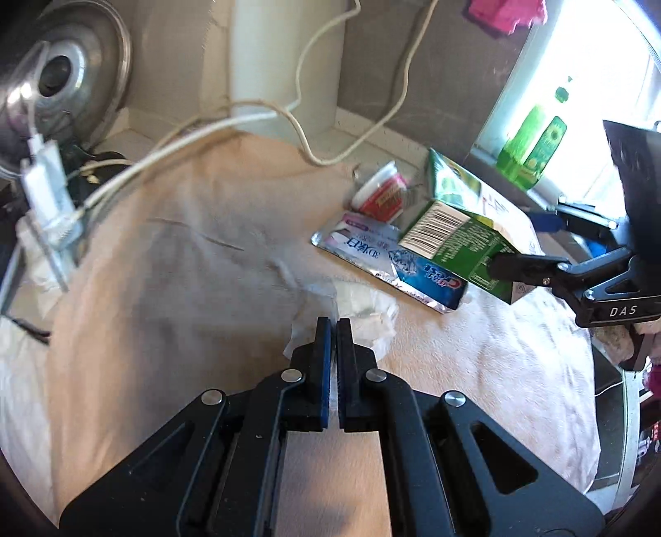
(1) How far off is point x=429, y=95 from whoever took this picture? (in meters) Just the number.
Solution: 0.371
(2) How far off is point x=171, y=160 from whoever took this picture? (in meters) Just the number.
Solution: 0.245
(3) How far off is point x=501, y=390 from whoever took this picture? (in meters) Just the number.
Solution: 0.173
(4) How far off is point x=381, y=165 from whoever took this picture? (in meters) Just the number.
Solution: 0.423
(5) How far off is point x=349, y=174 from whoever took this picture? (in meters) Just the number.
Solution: 0.334
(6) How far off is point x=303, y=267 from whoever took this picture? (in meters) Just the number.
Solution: 0.217
